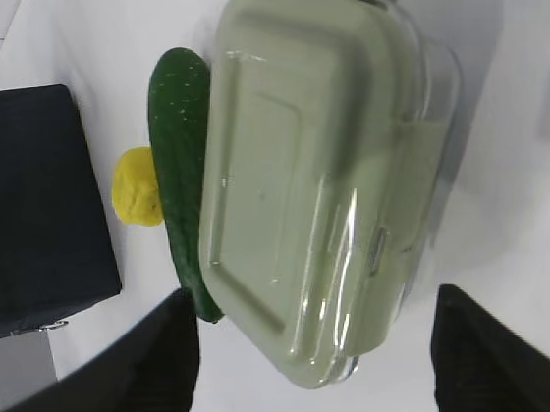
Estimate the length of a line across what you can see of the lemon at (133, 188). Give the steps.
True span ≈ 5.6 cm
Edges: (127, 150), (140, 225)
Span in the image = √((140 − 127)² + (225 − 150)²) = 76 px
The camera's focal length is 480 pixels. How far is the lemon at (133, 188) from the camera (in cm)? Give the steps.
Distance from the camera = focal length × true span ÷ span in the image = 480 × 5.6 ÷ 76 = 35.4 cm
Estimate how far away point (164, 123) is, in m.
0.278
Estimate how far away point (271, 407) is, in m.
0.313
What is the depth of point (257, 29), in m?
0.165
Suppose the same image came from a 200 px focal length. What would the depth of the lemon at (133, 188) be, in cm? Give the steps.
Distance from the camera = focal length × true span ÷ span in the image = 200 × 5.6 ÷ 76 = 14.7 cm
